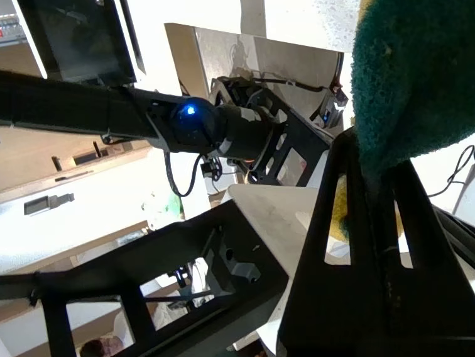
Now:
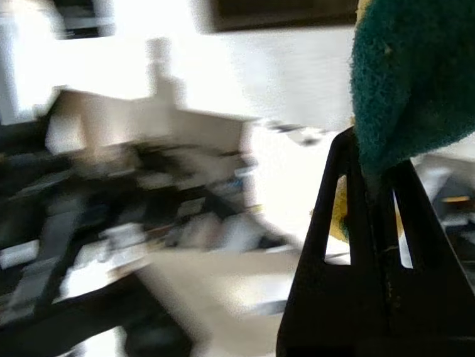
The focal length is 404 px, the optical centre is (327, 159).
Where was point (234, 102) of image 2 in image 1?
[319, 32]
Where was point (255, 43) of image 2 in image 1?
out of view
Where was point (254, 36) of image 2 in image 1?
out of view
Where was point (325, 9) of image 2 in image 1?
out of view
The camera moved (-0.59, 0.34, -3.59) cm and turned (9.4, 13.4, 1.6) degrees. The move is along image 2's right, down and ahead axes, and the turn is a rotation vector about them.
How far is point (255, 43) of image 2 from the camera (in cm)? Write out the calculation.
Match in image 1: out of view, so can't triangulate
Estimated depth: about 44.0 cm
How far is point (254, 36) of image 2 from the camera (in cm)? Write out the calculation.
Match in image 1: out of view, so can't triangulate
Estimated depth: about 43.9 cm
